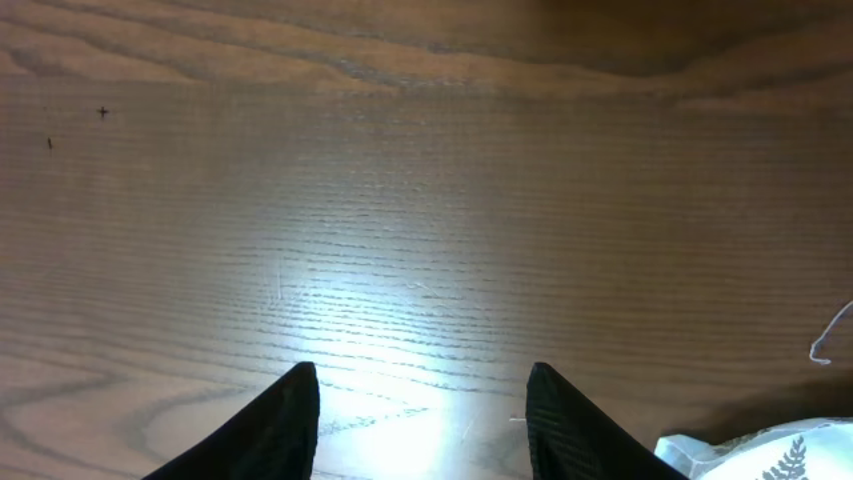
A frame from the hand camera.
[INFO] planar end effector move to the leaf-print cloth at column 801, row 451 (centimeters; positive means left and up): -20.1, -12.6
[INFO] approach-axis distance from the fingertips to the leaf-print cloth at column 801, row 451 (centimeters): 9.0
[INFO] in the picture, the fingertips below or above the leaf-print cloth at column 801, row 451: above
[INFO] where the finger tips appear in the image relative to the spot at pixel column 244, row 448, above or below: above
